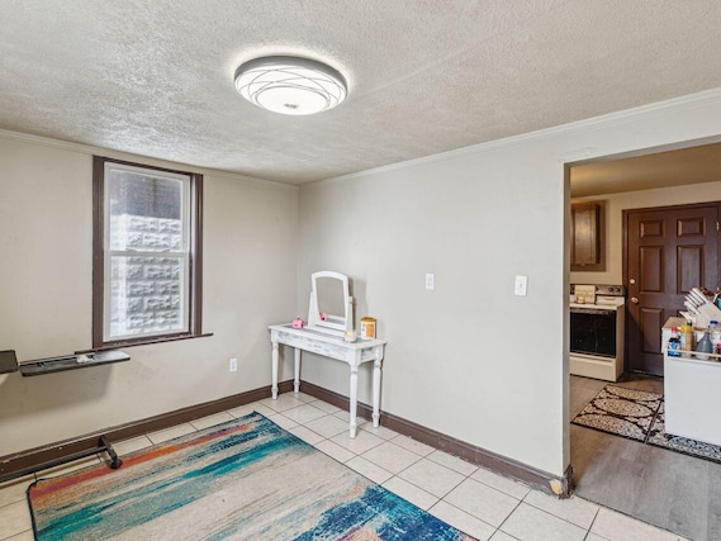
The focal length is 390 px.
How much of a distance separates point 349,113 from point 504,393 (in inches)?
80.3

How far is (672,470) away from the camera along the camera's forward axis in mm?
2731

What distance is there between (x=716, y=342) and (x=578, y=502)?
1856 millimetres

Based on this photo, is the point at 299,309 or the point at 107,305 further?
the point at 299,309

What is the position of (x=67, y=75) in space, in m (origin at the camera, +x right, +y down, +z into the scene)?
(-1.31, -0.87, 1.69)

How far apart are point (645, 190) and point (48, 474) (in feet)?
21.2

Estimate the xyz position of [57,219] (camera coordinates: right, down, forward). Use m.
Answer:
(-2.14, -0.36, 2.67)

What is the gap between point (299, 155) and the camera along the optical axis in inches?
117

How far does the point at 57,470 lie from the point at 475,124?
137 inches

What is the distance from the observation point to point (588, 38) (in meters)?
1.45

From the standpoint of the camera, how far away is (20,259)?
252 cm

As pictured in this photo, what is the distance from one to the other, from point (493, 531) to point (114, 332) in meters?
2.95

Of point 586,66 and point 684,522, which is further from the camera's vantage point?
point 684,522

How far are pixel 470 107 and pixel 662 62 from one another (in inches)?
30.5

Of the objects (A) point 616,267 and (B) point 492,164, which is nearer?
(B) point 492,164

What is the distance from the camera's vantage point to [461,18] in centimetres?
132

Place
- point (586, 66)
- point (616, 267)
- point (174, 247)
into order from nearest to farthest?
point (586, 66)
point (174, 247)
point (616, 267)

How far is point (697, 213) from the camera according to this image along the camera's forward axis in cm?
460

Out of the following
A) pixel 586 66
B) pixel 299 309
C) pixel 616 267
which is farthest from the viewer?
pixel 616 267

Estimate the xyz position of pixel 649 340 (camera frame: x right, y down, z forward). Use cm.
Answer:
(352, 85, 494)

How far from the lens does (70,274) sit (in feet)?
8.94

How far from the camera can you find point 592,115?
2213 mm

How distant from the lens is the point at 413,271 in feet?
10.5
